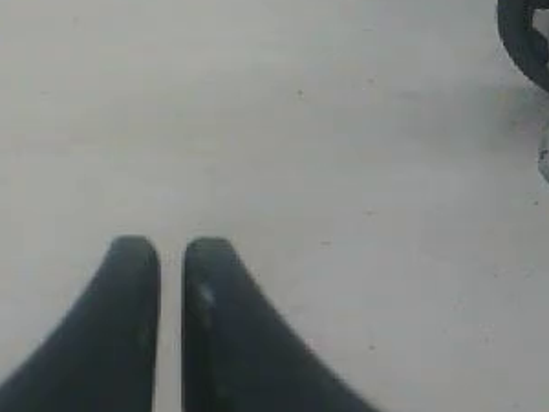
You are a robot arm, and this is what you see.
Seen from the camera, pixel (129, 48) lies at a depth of 0.480m.
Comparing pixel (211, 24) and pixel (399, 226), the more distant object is pixel (211, 24).
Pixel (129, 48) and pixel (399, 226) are 0.192m apart.
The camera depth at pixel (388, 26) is 0.479m.
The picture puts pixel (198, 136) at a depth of 0.423m.
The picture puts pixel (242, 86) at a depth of 0.448m.
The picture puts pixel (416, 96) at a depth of 0.434m.
